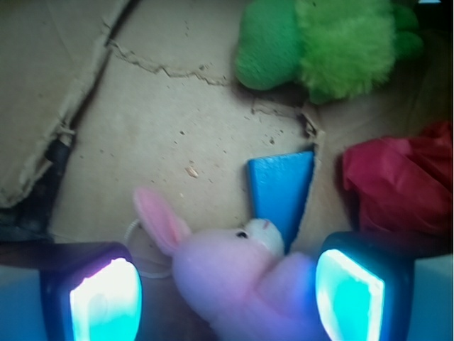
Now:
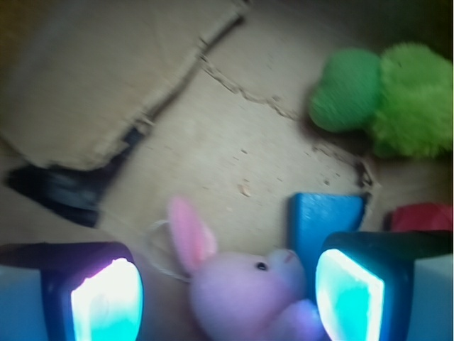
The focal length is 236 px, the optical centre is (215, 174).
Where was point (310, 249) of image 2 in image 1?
[270, 212]
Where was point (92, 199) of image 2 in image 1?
[36, 227]
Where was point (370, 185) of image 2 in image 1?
[315, 134]
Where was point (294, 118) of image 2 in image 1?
[224, 84]
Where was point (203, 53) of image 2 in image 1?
[111, 38]
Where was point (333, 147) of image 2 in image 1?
[271, 104]
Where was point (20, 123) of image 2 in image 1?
out of view
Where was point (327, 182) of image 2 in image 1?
[272, 142]
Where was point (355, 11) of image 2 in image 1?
out of view
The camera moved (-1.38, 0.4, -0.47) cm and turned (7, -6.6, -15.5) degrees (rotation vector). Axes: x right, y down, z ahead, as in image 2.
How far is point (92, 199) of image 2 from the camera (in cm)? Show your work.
Match in image 1: (36, 227)
Lens distortion: too large to triangulate
Depth ~ 11.4 cm
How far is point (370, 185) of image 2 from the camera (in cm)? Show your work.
Match in image 1: (315, 134)
Lens distortion: too large to triangulate
Depth ~ 11.0 cm
